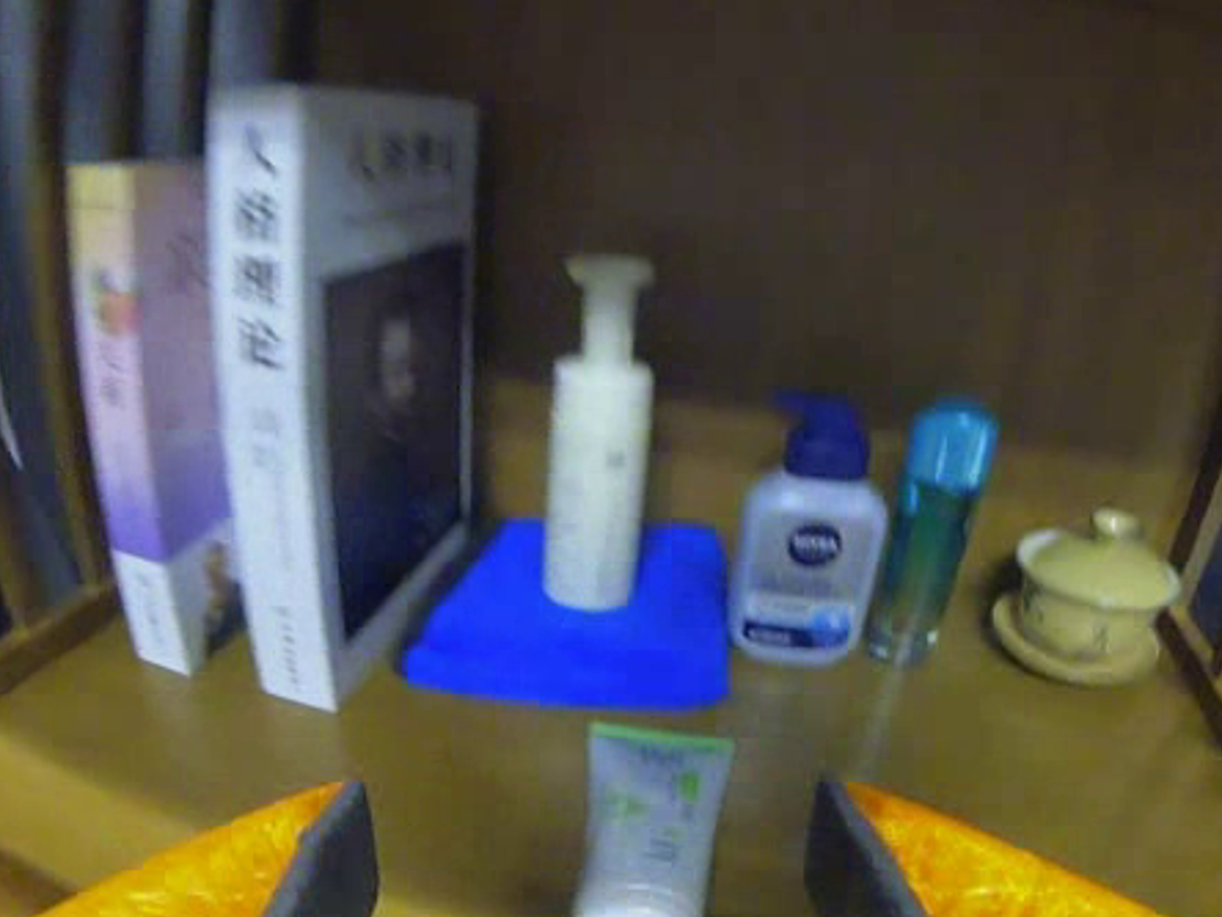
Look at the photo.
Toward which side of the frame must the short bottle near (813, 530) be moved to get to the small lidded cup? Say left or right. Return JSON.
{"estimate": "right"}
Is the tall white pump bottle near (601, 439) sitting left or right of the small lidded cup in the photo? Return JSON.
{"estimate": "left"}
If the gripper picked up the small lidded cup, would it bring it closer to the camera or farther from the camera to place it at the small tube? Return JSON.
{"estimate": "closer"}
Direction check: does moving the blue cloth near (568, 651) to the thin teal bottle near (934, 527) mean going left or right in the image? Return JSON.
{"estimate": "right"}
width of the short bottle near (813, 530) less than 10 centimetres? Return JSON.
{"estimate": true}
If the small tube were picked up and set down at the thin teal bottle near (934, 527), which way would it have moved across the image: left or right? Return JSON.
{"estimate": "right"}
